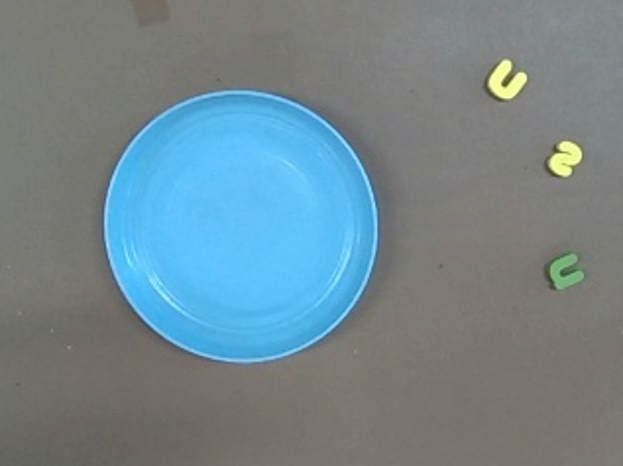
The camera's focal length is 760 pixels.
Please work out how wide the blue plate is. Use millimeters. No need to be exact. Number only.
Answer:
197
